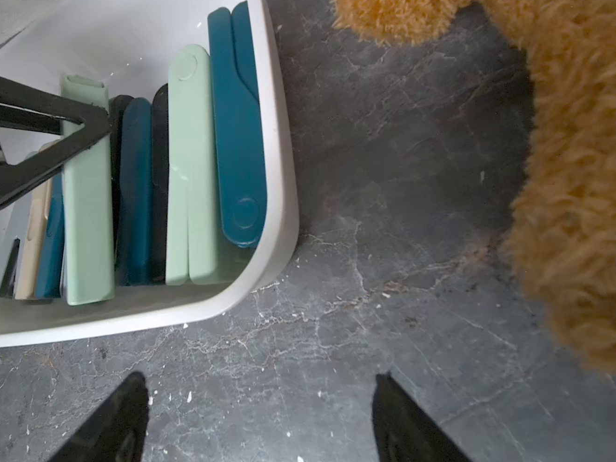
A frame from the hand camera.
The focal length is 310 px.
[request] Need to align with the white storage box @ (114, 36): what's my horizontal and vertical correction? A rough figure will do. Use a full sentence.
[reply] The horizontal and vertical correction to target the white storage box is 13 cm to the left and 9 cm up.
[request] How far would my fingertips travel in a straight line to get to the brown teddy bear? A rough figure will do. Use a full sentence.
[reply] The brown teddy bear is located 16 cm from the end effector's fingertips.
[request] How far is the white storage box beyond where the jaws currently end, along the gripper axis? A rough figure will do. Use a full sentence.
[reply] To be level with the white storage box, the gripper must still advance 25 cm.
